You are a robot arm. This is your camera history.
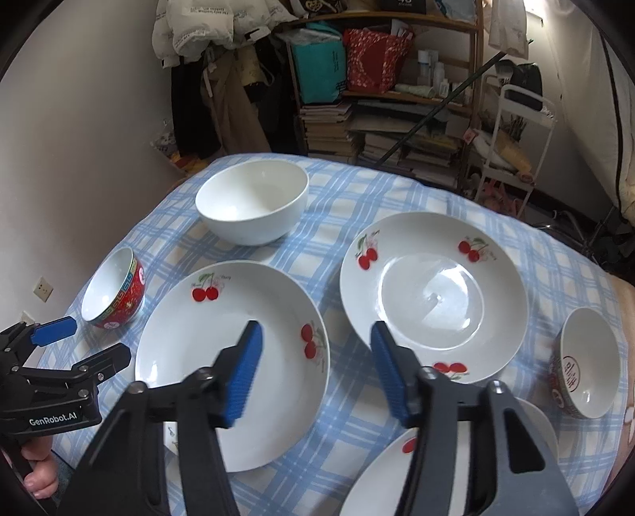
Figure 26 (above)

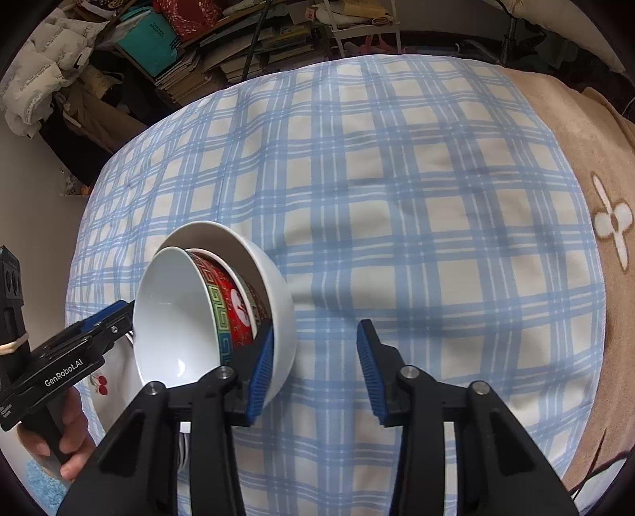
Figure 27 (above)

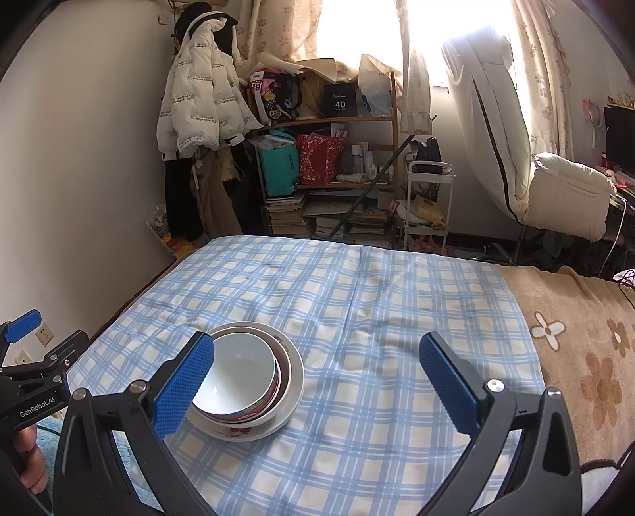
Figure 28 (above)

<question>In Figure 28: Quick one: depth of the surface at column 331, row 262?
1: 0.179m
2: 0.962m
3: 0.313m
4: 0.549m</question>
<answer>4</answer>
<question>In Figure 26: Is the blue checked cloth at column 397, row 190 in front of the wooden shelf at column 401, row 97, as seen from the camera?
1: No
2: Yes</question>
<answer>2</answer>
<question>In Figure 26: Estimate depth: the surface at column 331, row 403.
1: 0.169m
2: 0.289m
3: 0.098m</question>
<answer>1</answer>
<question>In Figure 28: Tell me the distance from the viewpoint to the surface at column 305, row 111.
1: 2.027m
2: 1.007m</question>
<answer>2</answer>
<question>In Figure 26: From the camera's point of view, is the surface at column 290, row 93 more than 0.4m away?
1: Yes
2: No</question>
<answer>1</answer>
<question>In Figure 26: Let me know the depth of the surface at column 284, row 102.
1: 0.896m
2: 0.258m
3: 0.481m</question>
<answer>1</answer>
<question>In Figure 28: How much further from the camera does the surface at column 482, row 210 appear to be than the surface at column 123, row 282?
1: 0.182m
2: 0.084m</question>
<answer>1</answer>
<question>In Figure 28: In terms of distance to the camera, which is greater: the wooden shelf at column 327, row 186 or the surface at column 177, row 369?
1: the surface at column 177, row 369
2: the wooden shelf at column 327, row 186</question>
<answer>2</answer>
